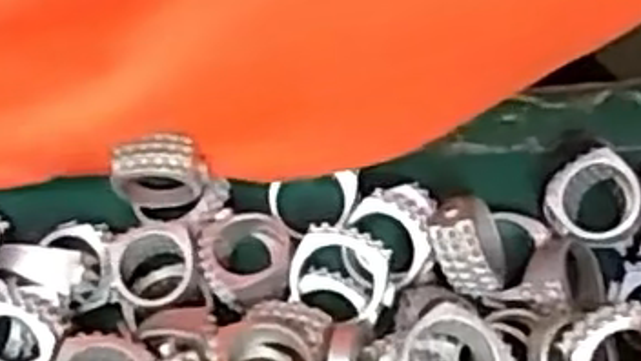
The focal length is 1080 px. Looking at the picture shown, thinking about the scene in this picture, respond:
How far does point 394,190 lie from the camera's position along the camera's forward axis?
0.282m

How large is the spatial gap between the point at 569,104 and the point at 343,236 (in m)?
0.082

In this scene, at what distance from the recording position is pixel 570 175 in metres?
0.281

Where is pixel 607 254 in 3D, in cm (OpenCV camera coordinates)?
(7.3, 1.9, 28.4)

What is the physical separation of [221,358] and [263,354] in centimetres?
1.4

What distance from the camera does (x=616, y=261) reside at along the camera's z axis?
0.283 m

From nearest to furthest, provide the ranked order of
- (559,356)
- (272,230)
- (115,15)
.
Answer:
(115,15) < (559,356) < (272,230)

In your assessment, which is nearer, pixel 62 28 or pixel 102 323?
pixel 62 28

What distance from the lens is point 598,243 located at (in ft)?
0.904

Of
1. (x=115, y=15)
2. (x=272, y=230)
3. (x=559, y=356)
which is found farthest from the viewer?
(x=272, y=230)

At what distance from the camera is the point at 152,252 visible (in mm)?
281

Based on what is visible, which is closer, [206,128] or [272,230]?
[206,128]

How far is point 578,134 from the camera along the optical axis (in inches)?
11.90

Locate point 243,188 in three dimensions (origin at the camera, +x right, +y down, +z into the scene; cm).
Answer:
(-2.1, 0.2, 28.8)

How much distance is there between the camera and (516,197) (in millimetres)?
295

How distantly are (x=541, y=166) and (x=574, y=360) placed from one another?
6.6cm

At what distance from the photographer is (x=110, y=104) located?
0.239m

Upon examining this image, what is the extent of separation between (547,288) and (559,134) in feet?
0.173

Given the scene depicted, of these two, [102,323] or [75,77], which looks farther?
[102,323]

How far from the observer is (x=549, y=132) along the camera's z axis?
303 mm

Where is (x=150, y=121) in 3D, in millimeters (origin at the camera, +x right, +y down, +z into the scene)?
(-39, -14, 248)

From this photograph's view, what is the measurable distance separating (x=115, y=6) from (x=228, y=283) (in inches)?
3.28
